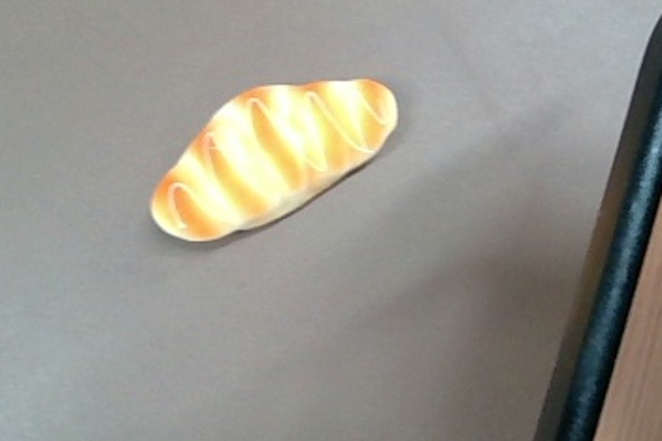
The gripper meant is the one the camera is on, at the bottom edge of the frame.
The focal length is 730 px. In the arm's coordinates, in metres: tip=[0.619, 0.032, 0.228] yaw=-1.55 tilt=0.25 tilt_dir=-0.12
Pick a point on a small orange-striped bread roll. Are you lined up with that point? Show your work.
Small orange-striped bread roll: at (280, 142)
Going straight down, the gripper lands at: (345, 328)
Offset right in the picture ≈ -0.031 m
Offset up in the picture ≈ 0.093 m
Picture right, in the arm's axes = (cos(yaw), sin(yaw)) = (cos(-1.55), sin(-1.55)) = (0.021, -1.000)
Picture up, in the arm's axes = (-sin(yaw), cos(yaw)) = (1.000, 0.021)
Move = offset right × picture right + offset up × picture up = -0.031 × (0.021, -1.000) + 0.093 × (1.000, 0.021) = (0.092, 0.033) m
Target = tip + move = (0.619, 0.032) + (0.092, 0.033) = (0.711, 0.065) m
Length of the move = √(0.092² + 0.033²) = 0.098 m
Lined up (within 0.02 m)? 0.098 ≥ 0.02, so no
